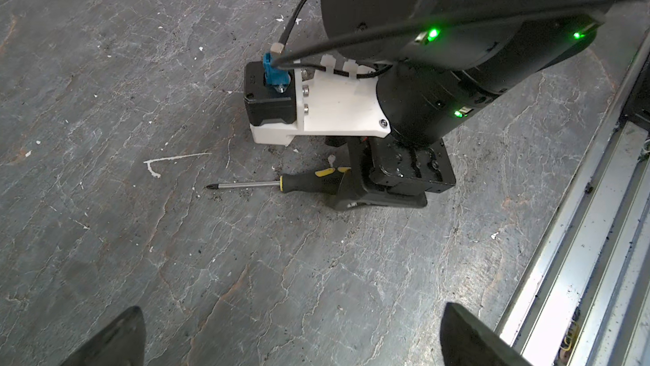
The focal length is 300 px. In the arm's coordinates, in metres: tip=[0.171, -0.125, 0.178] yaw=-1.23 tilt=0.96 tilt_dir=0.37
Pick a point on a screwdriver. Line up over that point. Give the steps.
Screwdriver: pixel (283, 183)
Spot straight below the gripper: (296, 330)
Error right in the picture ≈ -0.012 m
Error up in the picture ≈ 0.117 m
Picture right, in the arm's axes = (cos(yaw), sin(yaw)) = (cos(-1.23), sin(-1.23)) = (0.334, -0.942)
Picture up, in the arm's axes = (-sin(yaw), cos(yaw)) = (0.942, 0.334)
Move = error right × picture right + error up × picture up = -0.012 × (0.334, -0.942) + 0.117 × (0.942, 0.334) = (0.106, 0.050) m
New position = tip + move = (0.171, -0.125) + (0.106, 0.050) = (0.277, -0.075) m
Distance to move = √(0.106² + 0.050²) = 0.117 m
Lined up to begin with (within 0.02 m)? 0.117 ≥ 0.02, so no
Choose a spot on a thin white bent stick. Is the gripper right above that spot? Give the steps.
Thin white bent stick: pixel (174, 157)
Spot straight below the gripper: (296, 330)
Error right in the picture ≈ -0.129 m
Error up in the picture ≈ 0.152 m
Picture right, in the arm's axes = (cos(yaw), sin(yaw)) = (cos(-1.23), sin(-1.23)) = (0.334, -0.942)
Picture up, in the arm's axes = (-sin(yaw), cos(yaw)) = (0.942, 0.334)
Move = error right × picture right + error up × picture up = -0.129 × (0.334, -0.942) + 0.152 × (0.942, 0.334) = (0.100, 0.172) m
New position = tip + move = (0.171, -0.125) + (0.100, 0.172) = (0.271, 0.047) m
Distance to move = √(0.100² + 0.172²) = 0.199 m
Lined up (within 0.02 m)? 0.199 ≥ 0.02, so no
